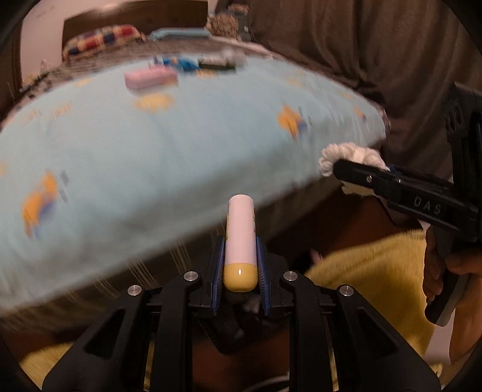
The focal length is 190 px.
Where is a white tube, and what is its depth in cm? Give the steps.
Position in the image: (241, 238)
Opposite edges: (225, 243), (256, 243)
Span in pixels = 256 - 225 = 31 px
Physical span ≈ 1.8 cm
Depth = focal length * physical span / span in pixels = 190 * 1.8 / 31 = 11.0 cm
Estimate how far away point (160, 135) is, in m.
0.16
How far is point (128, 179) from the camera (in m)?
0.13
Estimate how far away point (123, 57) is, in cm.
49.0
